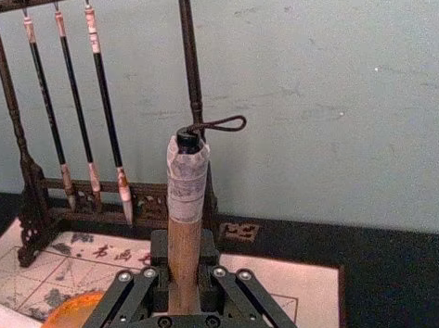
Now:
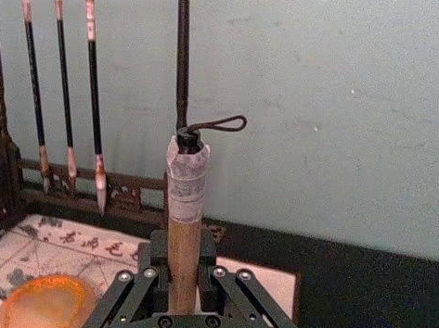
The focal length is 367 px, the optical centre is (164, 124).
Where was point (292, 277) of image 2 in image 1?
[334, 271]
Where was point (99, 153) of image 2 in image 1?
[120, 165]
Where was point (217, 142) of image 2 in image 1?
[238, 137]
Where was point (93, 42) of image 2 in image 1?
[98, 54]
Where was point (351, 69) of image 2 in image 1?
[371, 46]
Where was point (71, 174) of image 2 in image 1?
[95, 189]
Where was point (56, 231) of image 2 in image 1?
[88, 246]
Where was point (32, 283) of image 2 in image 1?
[69, 303]
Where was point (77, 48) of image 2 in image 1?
[84, 62]
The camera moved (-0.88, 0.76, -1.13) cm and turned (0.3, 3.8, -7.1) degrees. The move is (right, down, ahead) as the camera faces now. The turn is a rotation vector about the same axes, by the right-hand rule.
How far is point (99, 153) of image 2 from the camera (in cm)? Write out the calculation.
Match in image 1: (120, 165)
Lens distortion: small
With the camera's turn undone = (120, 165) rotated by (-0.3, -3.8, 7.1) degrees = (90, 160)
Disparity in x = 90 - 99 = -9 px, too small to triangulate
Estimated depth ~ 43.6 cm
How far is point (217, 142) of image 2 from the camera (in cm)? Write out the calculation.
Match in image 1: (238, 137)
Lens distortion: small
With the camera's turn undone = (238, 137) rotated by (-0.3, -3.8, 7.1) degrees = (211, 146)
Disparity in x = 211 - 217 = -6 px, too small to triangulate
Estimated depth ~ 51.9 cm
